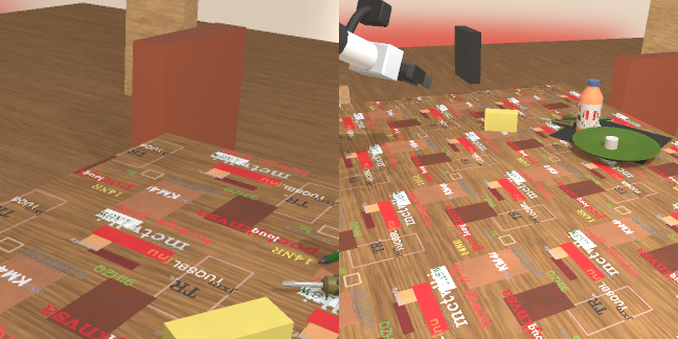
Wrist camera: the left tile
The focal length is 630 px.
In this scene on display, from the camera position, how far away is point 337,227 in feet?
2.219

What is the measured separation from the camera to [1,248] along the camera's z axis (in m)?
0.600

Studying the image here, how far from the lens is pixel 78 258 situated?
23.22 inches

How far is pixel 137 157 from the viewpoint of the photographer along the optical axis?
0.838 m

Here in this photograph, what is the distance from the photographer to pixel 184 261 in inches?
23.37

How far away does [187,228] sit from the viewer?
0.656 meters

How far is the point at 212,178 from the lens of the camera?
78.5 cm

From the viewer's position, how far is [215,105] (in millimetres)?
2339
